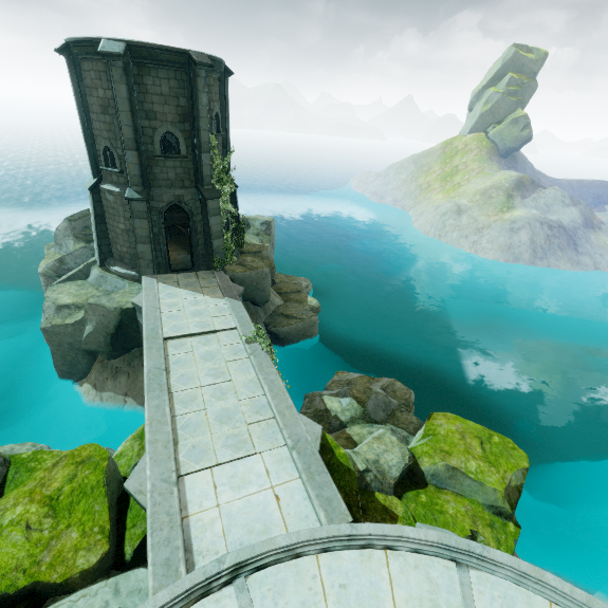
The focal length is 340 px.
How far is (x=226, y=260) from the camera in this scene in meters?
18.8

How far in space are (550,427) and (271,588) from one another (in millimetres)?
27334

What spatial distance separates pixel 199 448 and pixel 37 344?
69.4 ft

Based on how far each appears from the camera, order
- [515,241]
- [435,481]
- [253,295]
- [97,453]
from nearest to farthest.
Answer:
1. [97,453]
2. [435,481]
3. [253,295]
4. [515,241]

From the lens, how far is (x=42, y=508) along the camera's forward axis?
750cm

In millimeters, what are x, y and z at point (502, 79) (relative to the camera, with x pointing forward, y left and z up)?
(58755, -34271, 38565)

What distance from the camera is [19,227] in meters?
61.0

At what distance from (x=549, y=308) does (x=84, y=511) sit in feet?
133

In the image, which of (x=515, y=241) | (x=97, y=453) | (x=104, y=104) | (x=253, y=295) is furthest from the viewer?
(x=515, y=241)

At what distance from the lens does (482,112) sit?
194 feet

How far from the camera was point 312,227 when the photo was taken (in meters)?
63.6

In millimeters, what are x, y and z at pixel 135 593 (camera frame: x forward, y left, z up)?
(6742, 3388, -5847)

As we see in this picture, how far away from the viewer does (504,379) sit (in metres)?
31.4

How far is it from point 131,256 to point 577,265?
149 feet

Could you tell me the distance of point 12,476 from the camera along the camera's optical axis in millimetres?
8715

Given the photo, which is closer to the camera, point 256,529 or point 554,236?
point 256,529

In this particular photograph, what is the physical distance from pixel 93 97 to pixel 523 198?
48.5m

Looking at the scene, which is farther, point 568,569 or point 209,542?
point 568,569

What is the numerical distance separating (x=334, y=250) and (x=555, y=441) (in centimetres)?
3804

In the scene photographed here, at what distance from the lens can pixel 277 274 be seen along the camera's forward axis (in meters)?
28.9

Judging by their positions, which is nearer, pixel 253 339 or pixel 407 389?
pixel 253 339

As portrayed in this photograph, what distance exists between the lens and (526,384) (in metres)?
31.0

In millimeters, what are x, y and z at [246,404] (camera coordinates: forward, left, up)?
(10467, 1772, -3131)
